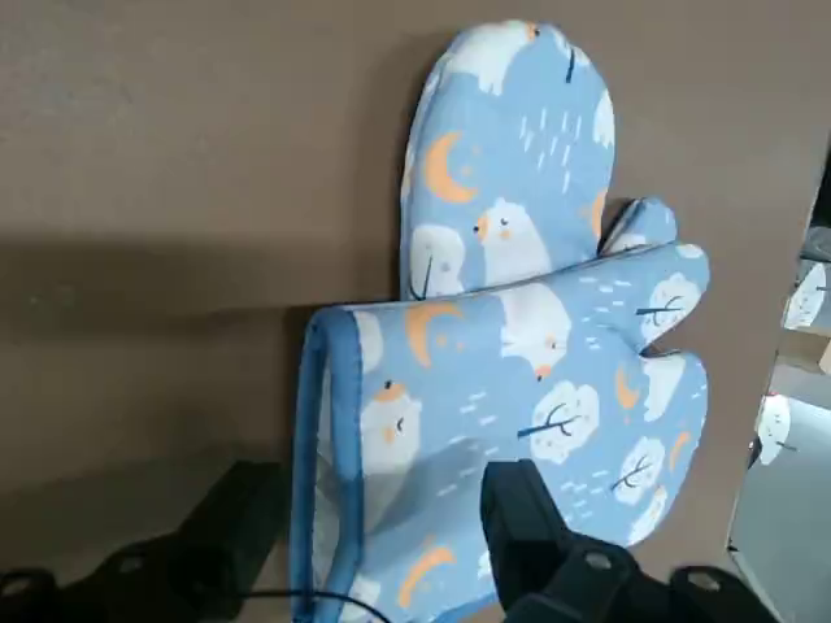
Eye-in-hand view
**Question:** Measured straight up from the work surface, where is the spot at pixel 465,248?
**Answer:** Its height is 0.022 m.

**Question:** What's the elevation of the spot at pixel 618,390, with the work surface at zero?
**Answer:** Its height is 0.038 m.

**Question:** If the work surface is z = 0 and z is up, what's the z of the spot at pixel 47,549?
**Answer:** It's 0.000 m up.

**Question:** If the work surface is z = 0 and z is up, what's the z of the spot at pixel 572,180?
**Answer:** Its height is 0.020 m.

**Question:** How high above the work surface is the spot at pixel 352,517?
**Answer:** It's 0.048 m up.

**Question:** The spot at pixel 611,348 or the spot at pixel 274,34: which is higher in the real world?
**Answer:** It's the spot at pixel 611,348.

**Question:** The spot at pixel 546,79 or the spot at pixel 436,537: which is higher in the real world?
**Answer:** The spot at pixel 436,537 is higher.

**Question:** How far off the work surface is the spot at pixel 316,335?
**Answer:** It's 0.028 m up.

